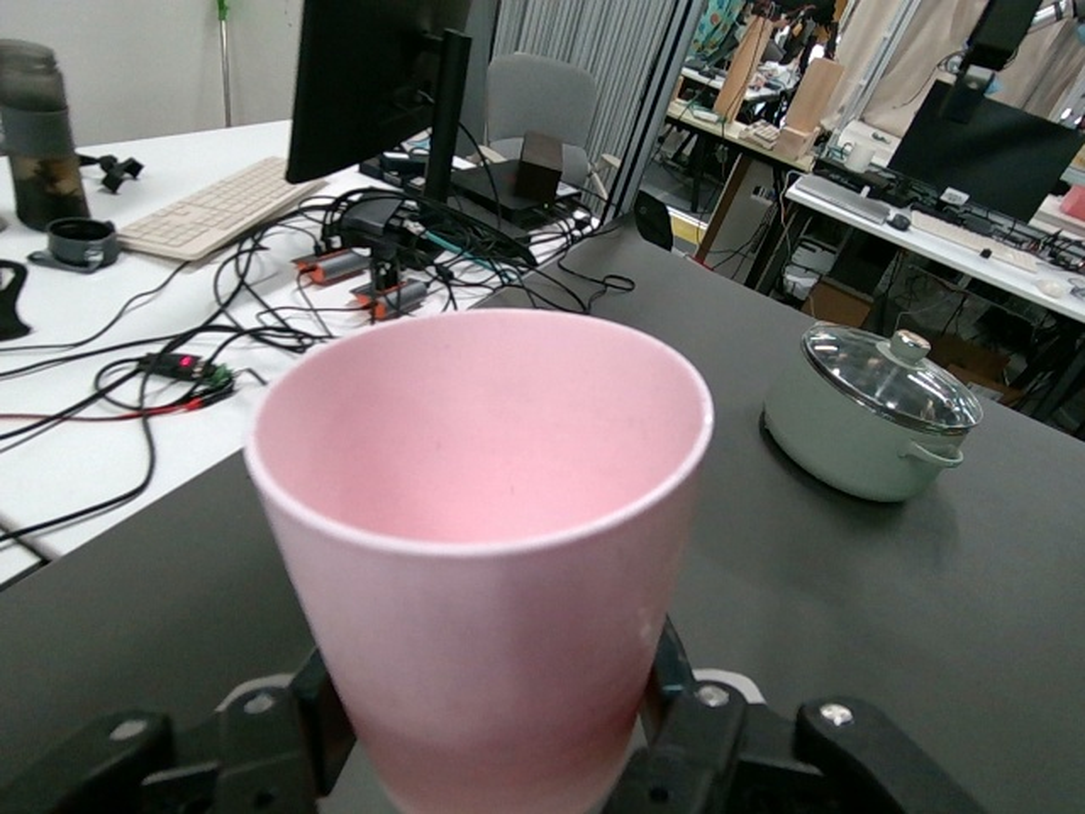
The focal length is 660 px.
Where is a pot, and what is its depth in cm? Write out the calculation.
Pixel: (860, 407)
Opposite edges: (794, 360), (959, 463)
Size in pixels = sqrt((959 - 794)^2 + (463 - 360)^2) = 195 px
Real size ≈ 22.6 cm
Distance = focal length * real size / size in pixels = 660 * 22.6 / 195 = 76.5 cm
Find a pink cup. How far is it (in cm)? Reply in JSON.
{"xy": [472, 475], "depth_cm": 14.7}
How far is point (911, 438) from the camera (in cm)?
76.7
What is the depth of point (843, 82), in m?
2.44
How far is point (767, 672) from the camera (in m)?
0.60
